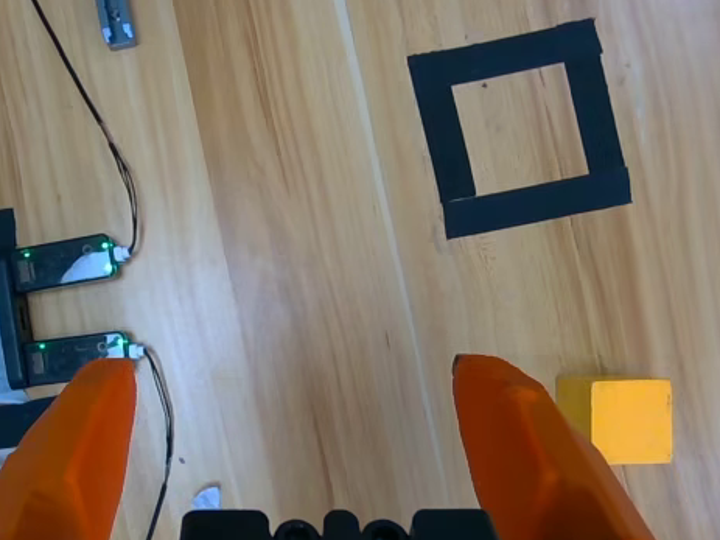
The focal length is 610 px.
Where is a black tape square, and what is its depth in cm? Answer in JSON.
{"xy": [571, 45], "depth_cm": 32.7}
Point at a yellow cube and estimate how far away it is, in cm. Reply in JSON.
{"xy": [622, 414], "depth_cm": 28.8}
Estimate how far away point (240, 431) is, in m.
0.331
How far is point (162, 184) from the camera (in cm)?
33.1
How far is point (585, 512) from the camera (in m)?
0.099
